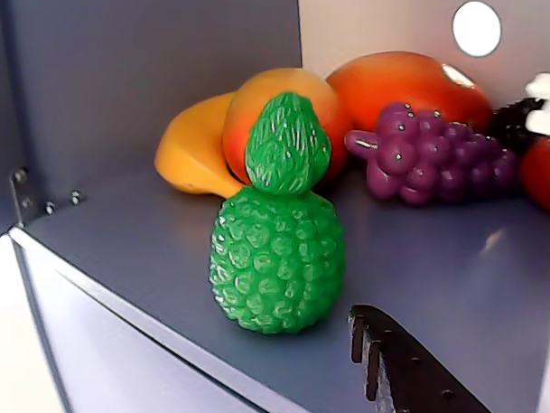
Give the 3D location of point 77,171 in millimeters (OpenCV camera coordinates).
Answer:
(-109, -19, 325)

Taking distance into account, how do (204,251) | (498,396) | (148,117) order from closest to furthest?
(498,396)
(204,251)
(148,117)

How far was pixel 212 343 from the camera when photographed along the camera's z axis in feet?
0.630

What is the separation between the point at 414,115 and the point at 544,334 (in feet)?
0.392

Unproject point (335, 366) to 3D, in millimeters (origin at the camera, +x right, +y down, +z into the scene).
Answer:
(18, 47, 174)

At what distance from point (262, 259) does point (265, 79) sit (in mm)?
148

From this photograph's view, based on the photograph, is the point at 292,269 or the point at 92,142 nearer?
the point at 292,269

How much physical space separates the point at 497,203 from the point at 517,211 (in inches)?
0.46

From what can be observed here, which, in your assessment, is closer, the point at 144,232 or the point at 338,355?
the point at 338,355

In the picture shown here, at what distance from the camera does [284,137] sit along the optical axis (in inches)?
6.42

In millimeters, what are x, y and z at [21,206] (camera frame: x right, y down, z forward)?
(-131, 0, 303)

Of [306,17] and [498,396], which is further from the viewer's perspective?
[306,17]

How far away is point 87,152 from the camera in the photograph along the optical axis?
32.7 centimetres

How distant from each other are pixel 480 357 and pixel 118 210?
0.199 meters

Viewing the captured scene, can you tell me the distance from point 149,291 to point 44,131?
128 millimetres

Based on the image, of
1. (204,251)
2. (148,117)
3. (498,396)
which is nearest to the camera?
(498,396)

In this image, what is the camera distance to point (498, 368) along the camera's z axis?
164 millimetres

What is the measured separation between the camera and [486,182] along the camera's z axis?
261mm

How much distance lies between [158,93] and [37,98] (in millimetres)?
77

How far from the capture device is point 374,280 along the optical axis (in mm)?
217

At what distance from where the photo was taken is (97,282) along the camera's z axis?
0.787 feet

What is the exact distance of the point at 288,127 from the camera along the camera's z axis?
163mm

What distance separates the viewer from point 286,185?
0.167 meters
